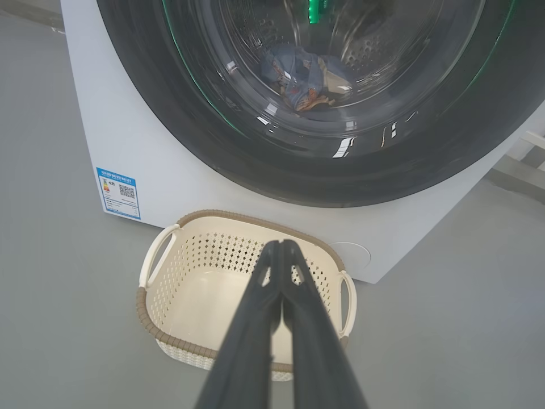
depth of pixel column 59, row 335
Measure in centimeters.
39.9
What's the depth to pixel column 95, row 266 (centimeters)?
48.0
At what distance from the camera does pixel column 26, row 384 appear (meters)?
0.351
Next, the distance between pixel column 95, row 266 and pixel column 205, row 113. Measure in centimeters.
33.9
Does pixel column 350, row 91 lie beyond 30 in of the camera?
No.
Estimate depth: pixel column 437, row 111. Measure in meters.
0.289
